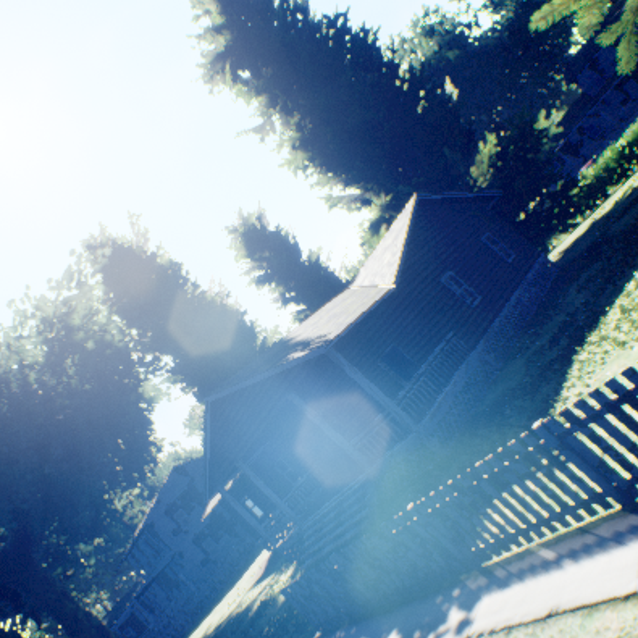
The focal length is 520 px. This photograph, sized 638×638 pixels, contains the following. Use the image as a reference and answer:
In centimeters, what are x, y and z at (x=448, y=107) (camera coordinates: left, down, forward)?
(-680, -1128, 3038)

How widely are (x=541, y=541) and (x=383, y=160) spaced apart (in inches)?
994

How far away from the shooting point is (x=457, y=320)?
62.1ft

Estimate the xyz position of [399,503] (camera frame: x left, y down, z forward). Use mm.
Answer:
(-2243, 5253, 14484)

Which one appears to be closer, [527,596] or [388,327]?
[527,596]

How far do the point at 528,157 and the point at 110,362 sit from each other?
943 inches

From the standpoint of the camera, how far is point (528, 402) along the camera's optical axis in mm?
12295

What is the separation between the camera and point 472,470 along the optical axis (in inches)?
269

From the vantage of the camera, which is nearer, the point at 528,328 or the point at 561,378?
the point at 561,378

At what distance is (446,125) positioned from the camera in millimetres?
27136

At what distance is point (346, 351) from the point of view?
2107cm

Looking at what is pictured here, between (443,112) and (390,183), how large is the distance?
460cm

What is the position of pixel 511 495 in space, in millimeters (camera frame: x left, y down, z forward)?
(-2414, 2266, 6674)

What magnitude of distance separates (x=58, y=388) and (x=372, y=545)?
81.6 feet

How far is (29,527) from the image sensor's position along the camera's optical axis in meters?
26.6

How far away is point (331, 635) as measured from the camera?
386 inches

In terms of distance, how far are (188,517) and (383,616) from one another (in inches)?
1705

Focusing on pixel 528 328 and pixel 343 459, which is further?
pixel 343 459

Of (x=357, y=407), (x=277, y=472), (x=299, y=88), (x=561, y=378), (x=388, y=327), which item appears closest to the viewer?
(x=561, y=378)

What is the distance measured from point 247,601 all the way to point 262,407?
11501 mm

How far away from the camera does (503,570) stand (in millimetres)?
6710

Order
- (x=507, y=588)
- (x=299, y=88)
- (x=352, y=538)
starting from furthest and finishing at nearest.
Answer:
(x=299, y=88) > (x=352, y=538) > (x=507, y=588)

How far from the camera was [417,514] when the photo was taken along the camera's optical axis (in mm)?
7656
